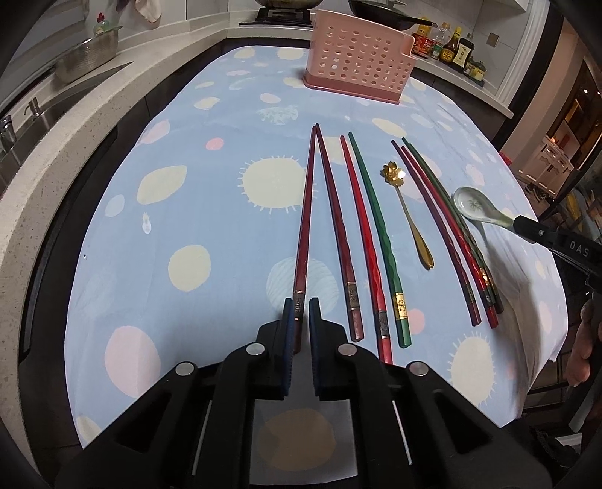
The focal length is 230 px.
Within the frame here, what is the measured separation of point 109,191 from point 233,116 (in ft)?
0.542

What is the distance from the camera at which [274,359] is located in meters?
0.077

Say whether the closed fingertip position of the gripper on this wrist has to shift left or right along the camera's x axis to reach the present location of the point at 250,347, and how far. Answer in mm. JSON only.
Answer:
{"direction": "left", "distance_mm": 19}

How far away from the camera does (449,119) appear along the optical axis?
1.243 feet

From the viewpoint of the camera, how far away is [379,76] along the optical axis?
0.301 m

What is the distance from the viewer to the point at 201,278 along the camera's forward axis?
0.470 ft

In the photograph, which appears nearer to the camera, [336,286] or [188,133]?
[336,286]

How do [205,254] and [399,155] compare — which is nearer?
[205,254]

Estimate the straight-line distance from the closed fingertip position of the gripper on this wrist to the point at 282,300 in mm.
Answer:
18

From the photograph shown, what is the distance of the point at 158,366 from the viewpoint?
0.356 feet

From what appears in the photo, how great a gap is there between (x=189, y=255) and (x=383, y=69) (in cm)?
39.5

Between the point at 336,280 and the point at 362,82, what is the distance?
345 mm

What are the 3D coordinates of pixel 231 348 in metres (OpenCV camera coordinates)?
(-0.042, 0.062, 0.124)

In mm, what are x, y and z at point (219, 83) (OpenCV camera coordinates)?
(-133, -259, 291)

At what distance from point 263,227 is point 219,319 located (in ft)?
0.242

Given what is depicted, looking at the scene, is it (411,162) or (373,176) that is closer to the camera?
(373,176)

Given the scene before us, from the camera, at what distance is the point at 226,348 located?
12.4 centimetres

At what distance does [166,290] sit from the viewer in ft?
0.441

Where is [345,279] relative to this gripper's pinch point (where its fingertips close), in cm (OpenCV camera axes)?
(3.0, -1.0, 2.6)

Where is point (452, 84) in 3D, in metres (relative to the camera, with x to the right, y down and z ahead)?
(0.613, -0.648, 0.618)

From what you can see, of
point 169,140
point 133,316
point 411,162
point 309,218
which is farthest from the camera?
point 411,162

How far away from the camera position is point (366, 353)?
0.249ft

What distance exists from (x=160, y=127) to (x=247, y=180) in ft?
0.490

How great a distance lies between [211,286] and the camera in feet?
0.465

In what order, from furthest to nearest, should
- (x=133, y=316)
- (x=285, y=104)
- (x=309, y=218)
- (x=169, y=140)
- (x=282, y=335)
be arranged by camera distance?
(x=285, y=104)
(x=169, y=140)
(x=309, y=218)
(x=133, y=316)
(x=282, y=335)

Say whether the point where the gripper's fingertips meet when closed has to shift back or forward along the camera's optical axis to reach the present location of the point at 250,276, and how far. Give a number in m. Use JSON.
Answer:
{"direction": "forward", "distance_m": 0.019}

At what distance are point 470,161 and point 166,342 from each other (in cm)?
45.0
